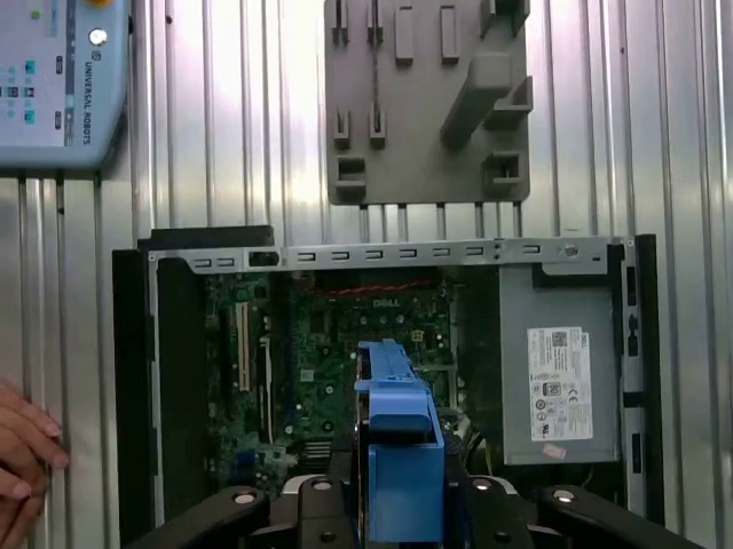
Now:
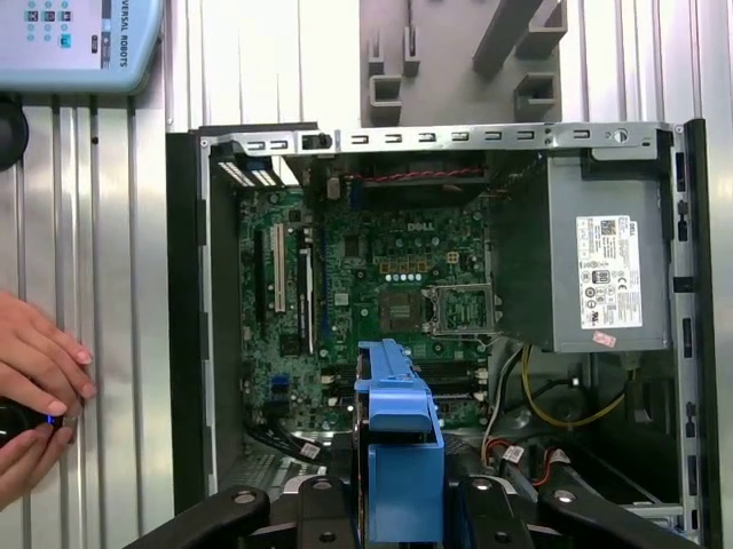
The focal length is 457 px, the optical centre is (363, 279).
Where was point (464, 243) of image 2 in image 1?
[430, 319]
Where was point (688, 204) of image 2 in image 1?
[639, 319]
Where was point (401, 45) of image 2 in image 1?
[366, 120]
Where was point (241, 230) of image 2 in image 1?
[206, 306]
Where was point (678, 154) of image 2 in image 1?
[629, 268]
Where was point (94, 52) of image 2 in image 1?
[57, 128]
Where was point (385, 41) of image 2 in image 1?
[350, 117]
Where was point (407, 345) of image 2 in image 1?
hidden
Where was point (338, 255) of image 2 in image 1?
[303, 331]
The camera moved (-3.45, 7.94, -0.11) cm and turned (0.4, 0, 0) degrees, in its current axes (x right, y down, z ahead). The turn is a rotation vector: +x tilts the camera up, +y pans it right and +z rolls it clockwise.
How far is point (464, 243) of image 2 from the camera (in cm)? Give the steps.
In image 1: (430, 319)
Lens distortion: small
Corrected for the turn = (430, 319) rotated by (-0.4, 0, 0) degrees = (430, 322)
Disparity in y = 322 - 243 = 79 px
Pixels from centre = 322 - 279 = 43 px
Depth = (focal length * move down - pixels from centre * move ahead) / disparity = (457 * 7.94 - 43 * (-0.11)) / 79 = (3628.58 - (-4.73)) / 79 = 3633.31 / 79 = 46.0 cm
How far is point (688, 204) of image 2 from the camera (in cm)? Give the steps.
In image 1: (639, 319)
Lens distortion: small
Corrected for the turn = (639, 319) rotated by (-0.4, 0, 0) degrees = (639, 322)
Disparity in y = 322 - 204 = 118 px
Pixels from centre = 322 - 279 = 43 px
Depth = (focal length * move down - pixels from centre * move ahead) / disparity = (457 * 7.94 - 43 * (-0.11)) / 118 = (3628.58 - (-4.73)) / 118 = 3633.31 / 118 = 30.8 cm
